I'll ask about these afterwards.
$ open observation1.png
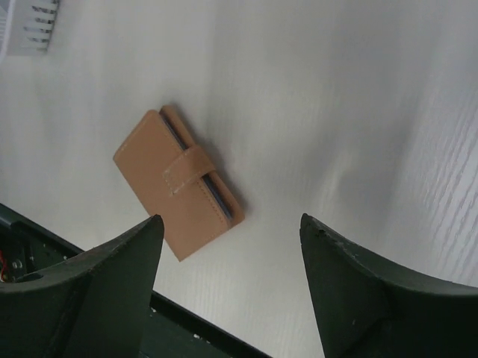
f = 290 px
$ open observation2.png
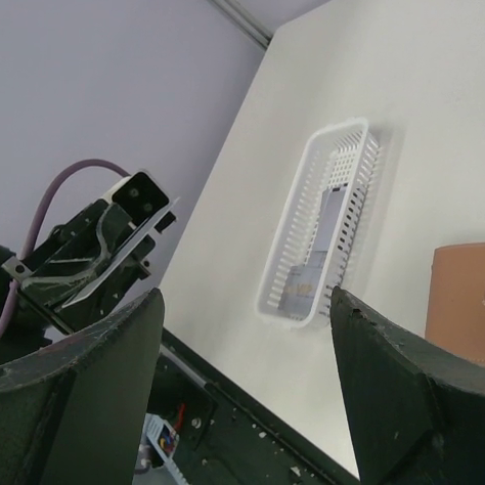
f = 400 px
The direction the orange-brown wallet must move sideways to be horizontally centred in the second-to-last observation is right.
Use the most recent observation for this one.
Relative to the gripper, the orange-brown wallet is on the right.
